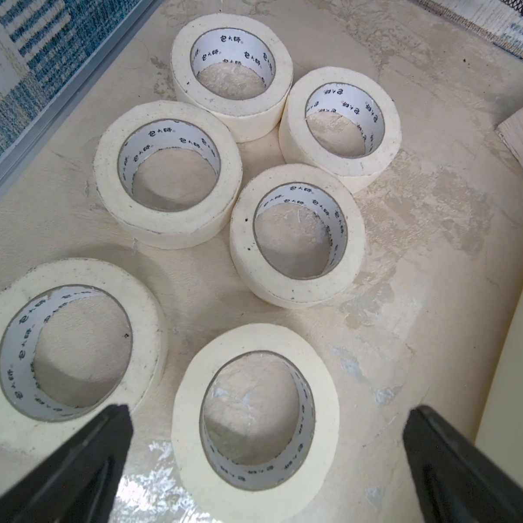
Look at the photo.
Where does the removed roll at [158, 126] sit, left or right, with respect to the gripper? left
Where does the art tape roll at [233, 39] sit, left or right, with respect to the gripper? left
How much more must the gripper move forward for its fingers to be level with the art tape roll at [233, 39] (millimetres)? 292 mm
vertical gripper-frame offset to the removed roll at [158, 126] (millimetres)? up 67 mm
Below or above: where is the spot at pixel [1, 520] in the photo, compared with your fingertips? below
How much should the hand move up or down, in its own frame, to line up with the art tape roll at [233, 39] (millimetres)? up 136 mm
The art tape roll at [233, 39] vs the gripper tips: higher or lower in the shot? higher
